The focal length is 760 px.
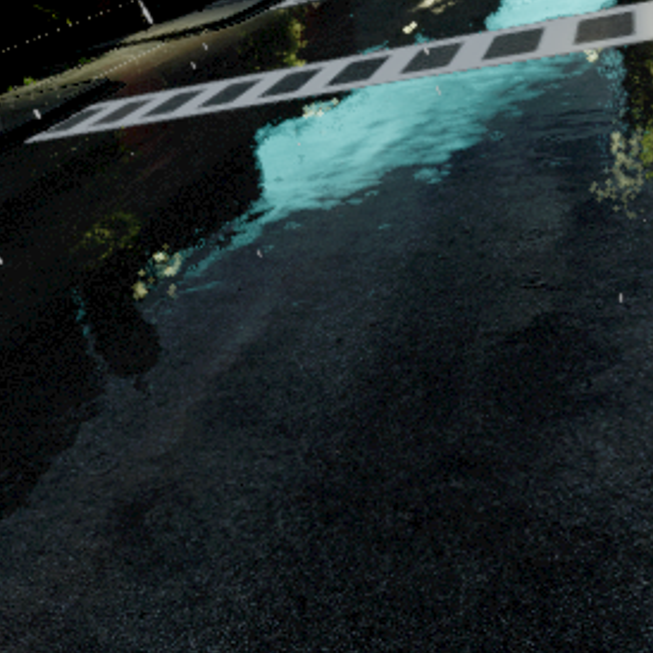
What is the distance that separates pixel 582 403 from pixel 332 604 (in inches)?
79.5

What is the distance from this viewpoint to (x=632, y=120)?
29.9ft

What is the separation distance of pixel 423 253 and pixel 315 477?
3.03m

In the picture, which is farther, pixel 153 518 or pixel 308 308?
pixel 308 308

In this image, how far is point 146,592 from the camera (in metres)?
4.13

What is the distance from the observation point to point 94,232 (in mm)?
9630

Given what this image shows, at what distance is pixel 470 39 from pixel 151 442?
1219cm

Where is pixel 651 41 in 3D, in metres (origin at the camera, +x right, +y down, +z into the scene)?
(4.62, -4.21, 11.89)

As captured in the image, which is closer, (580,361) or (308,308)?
(580,361)

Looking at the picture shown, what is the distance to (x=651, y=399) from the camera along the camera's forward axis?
192 inches

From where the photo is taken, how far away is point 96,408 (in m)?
5.84

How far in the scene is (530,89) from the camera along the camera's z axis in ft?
36.4

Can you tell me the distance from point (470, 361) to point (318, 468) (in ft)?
4.63

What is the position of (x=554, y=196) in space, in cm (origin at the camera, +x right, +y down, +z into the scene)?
(209, -127, 769)

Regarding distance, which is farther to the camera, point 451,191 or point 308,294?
point 451,191

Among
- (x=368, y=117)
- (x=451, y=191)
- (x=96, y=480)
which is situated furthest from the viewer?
(x=368, y=117)

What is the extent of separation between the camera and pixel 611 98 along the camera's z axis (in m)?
9.94

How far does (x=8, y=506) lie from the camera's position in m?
4.96

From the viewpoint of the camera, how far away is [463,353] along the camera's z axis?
5624 millimetres

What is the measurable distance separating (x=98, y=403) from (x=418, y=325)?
257cm

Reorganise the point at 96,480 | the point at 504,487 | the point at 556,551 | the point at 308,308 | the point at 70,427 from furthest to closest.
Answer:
the point at 308,308 → the point at 70,427 → the point at 96,480 → the point at 504,487 → the point at 556,551

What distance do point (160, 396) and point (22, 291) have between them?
344 centimetres

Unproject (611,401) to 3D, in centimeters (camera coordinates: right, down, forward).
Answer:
(162, 42, 491)
